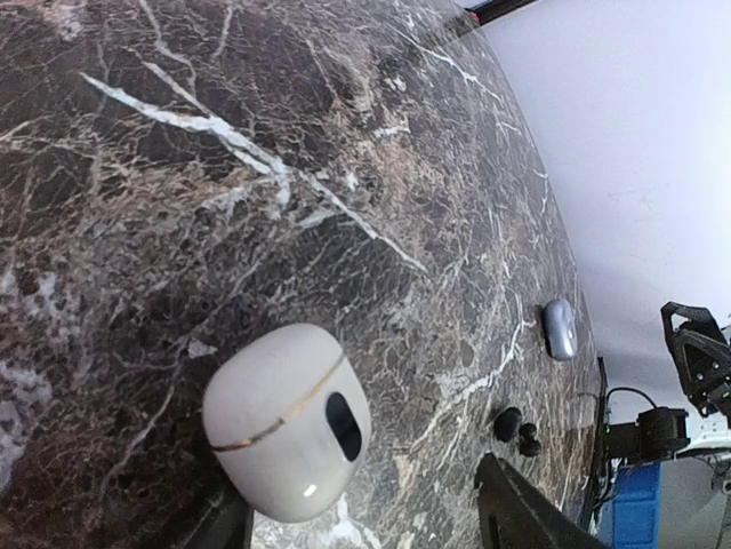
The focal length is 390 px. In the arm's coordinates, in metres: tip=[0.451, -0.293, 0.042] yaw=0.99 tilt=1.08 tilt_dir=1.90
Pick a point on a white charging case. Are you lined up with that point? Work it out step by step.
White charging case: at (286, 406)
Where the gripper would land if lowered straight down: (293, 472)
Gap right in the image ~ -0.024 m
Gap up in the image ~ 0.020 m
Image right, in the arm's axes = (cos(yaw), sin(yaw)) = (cos(0.99), sin(0.99)) = (0.549, 0.836)
Image up, in the arm's axes = (-sin(yaw), cos(yaw)) = (-0.836, 0.549)
Move = gap right * image right + gap up * image up = -0.024 * (0.549, 0.836) + 0.020 * (-0.836, 0.549) = (-0.030, -0.009) m
Goal = tip + move = (0.451, -0.293) + (-0.030, -0.009) = (0.421, -0.302) m
Length of the move = sqrt((-0.030)**2 + (-0.009)**2) = 0.031 m
Lined up (within 0.02 m)? 0.031 >= 0.02, so no
